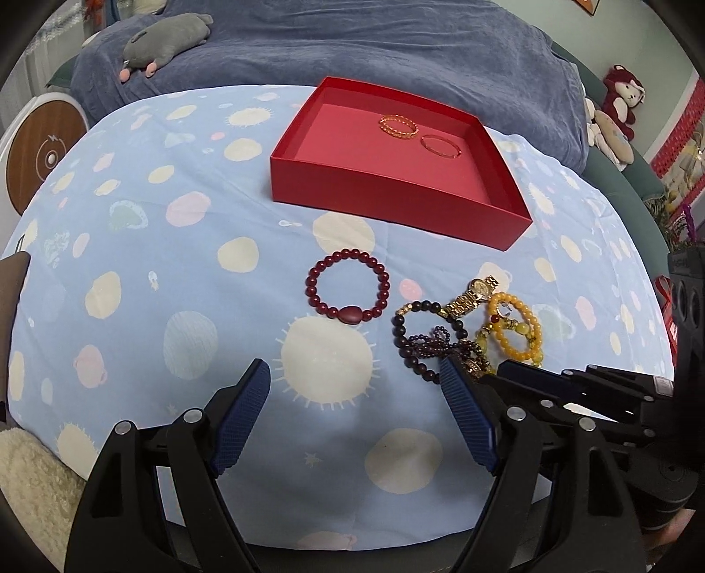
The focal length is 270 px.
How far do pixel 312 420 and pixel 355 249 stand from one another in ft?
0.428

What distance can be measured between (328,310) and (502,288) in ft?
0.533

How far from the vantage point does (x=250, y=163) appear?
9.96 inches

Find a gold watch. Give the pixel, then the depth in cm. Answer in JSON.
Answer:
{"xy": [474, 295], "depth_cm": 21.3}

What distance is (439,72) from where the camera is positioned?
29.26 inches

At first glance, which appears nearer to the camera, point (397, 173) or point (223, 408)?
point (223, 408)

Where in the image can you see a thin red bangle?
[440, 146]

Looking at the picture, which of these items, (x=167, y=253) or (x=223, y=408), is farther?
(x=167, y=253)

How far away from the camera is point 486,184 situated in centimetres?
30.0

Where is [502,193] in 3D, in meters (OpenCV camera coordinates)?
(0.171, -0.106, 0.264)

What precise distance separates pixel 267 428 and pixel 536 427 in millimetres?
143

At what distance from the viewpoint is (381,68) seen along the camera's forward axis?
2.170 ft

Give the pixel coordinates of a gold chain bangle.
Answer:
(398, 127)

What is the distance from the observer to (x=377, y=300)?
19.8 cm

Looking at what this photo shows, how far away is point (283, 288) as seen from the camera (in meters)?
0.191

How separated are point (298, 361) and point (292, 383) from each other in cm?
1.5

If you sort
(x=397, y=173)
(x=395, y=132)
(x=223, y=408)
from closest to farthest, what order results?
(x=223, y=408), (x=397, y=173), (x=395, y=132)

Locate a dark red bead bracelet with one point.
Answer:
[347, 287]

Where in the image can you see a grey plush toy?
(167, 39)

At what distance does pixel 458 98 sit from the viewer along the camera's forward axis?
715 mm

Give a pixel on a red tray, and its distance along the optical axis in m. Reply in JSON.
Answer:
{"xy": [396, 198], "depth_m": 0.214}

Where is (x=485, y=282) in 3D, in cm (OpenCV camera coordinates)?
(11.9, -0.4, 22.4)

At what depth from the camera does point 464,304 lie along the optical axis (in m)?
0.208
